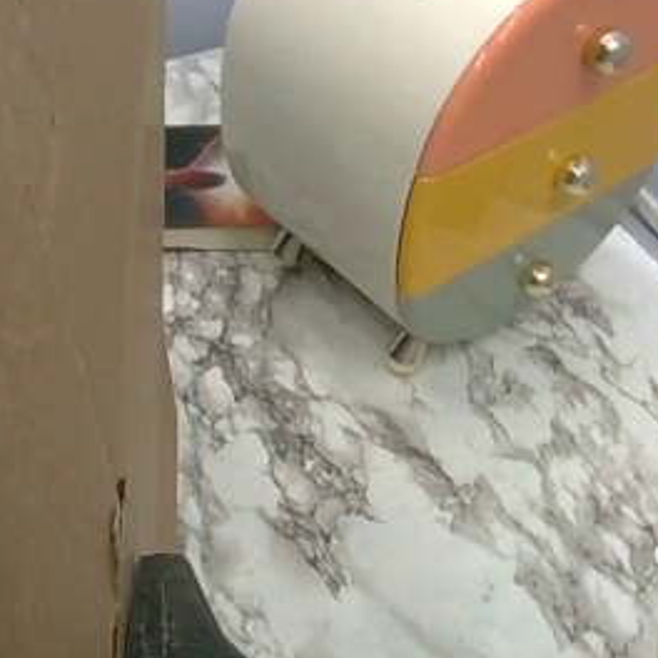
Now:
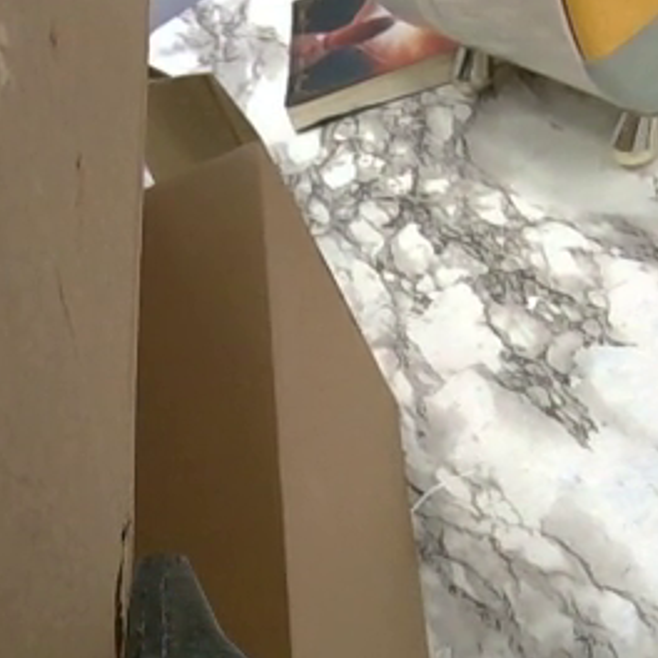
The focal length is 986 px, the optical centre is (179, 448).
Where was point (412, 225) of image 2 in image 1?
[217, 369]
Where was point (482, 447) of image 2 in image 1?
[255, 580]
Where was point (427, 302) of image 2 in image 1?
[223, 442]
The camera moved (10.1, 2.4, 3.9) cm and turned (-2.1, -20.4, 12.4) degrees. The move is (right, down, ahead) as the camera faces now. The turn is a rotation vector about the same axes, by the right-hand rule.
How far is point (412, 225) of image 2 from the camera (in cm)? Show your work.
Match in image 1: (217, 369)
Lens distortion: small
With the camera's turn undone = (217, 369) rotated by (2.1, 20.4, -12.4) degrees = (563, 278)
Parallax in x = 563 - 412 = 151 px
Pixels from centre = 563 - 179 = 384 px
Depth = (focal length * move right - pixels from centre * move ahead) / parallax = (986 * 10.1 - 384 * 3.9) / 151 = (9958.6 - 1497.6) / 151 = 8461 / 151 = 56.0 cm
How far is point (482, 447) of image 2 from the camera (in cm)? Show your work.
Match in image 1: (255, 580)
Lens distortion: small
With the camera's turn undone = (255, 580) rotated by (2.1, 20.4, -12.4) degrees = (657, 493)
Parallax in x = 657 - 482 = 175 px
Pixels from centre = 657 - 179 = 478 px
Depth = (focal length * move right - pixels from centre * move ahead) / parallax = (986 * 10.1 - 478 * 3.9) / 175 = (9958.6 - 1864.2) / 175 = 8094.4 / 175 = 46.3 cm
